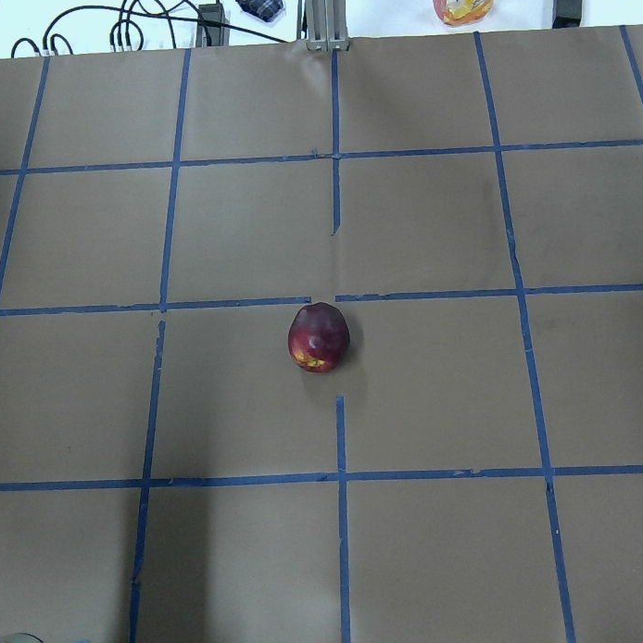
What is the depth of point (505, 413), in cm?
80.5
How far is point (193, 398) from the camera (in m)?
0.836
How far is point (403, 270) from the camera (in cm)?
89.7
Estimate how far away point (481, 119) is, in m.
0.992
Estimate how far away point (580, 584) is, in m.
0.722
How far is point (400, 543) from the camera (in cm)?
75.1
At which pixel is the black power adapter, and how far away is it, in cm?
(219, 35), 116.0 cm
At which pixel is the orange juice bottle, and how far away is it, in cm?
(457, 0), 114.7 cm
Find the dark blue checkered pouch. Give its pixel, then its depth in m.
(265, 6), 1.210 m
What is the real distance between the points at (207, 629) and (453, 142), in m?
0.740
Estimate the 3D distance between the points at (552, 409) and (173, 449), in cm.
47.5
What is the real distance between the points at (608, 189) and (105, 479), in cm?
79.2
